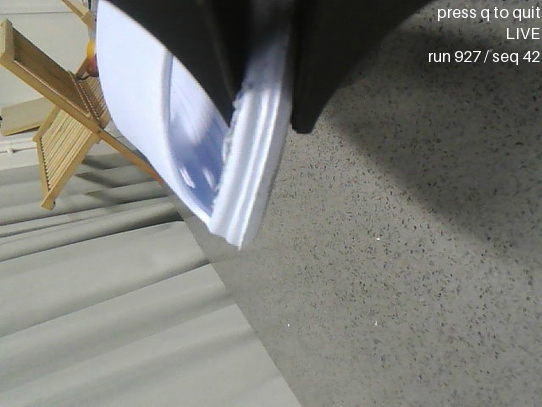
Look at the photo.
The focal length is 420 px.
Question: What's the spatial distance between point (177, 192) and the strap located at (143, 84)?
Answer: 0.040 metres.

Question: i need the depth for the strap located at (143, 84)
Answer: 0.147 metres.

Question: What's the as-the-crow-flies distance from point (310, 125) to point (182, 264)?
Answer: 0.770 metres.

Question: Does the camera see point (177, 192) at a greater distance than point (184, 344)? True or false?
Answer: False.

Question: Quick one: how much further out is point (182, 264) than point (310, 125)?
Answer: 0.738 metres.

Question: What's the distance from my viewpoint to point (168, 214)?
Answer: 1.021 metres.

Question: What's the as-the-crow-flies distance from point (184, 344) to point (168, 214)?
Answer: 0.444 metres.

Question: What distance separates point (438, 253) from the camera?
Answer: 0.286 metres.

